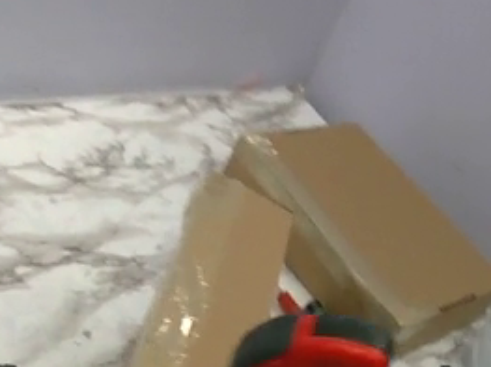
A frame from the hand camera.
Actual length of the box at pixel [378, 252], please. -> 10.8 inches.
